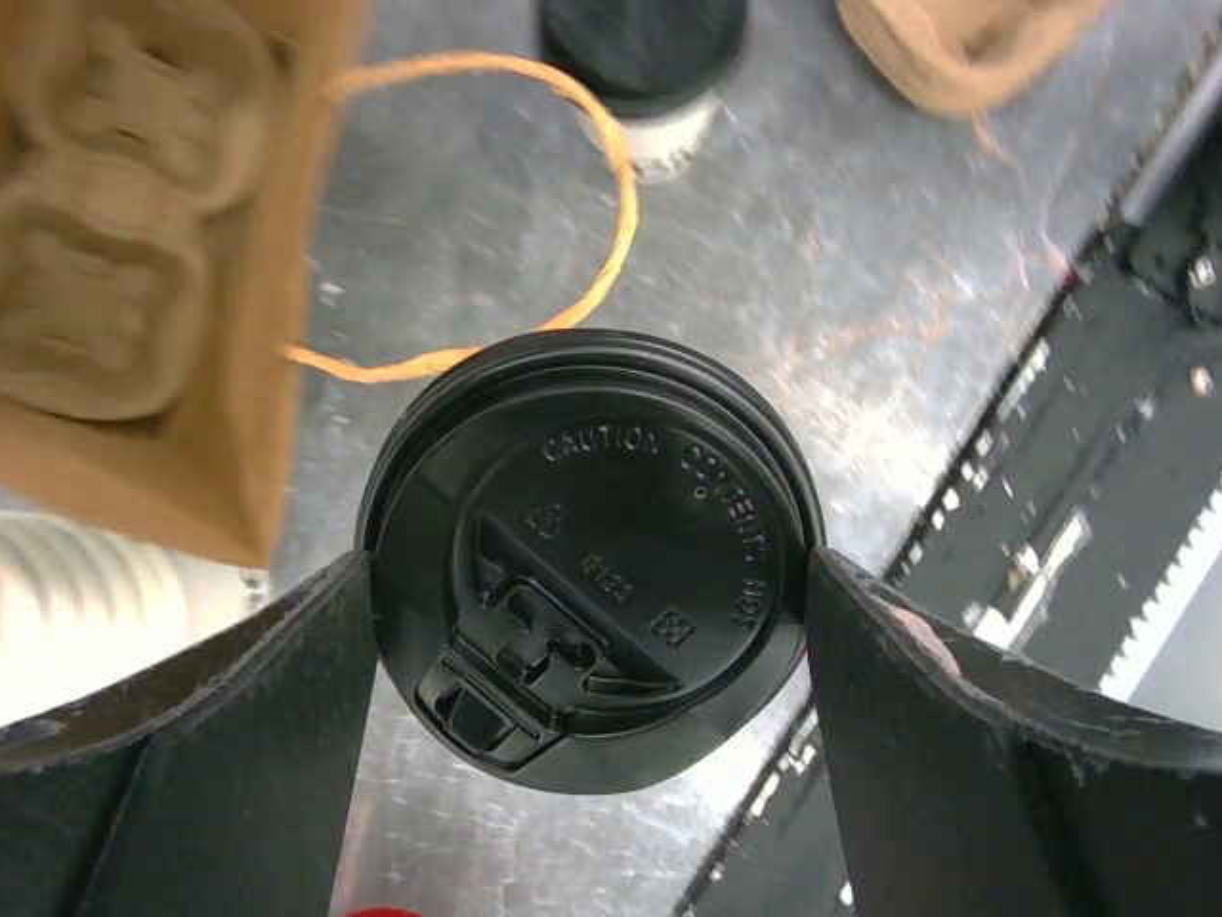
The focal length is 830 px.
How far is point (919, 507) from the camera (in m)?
0.43
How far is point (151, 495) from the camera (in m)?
0.33
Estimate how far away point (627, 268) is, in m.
0.44
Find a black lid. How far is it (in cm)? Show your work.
Location: (592, 514)
Edges: (544, 787), (626, 334)
Size in the image = sqrt((626 - 544)^2 + (787 - 334)^2) = 460 px
Physical size ≈ 8.4 cm
Depth = focal length * physical size / size in the image = 830 * 8.4 / 460 = 15.2 cm
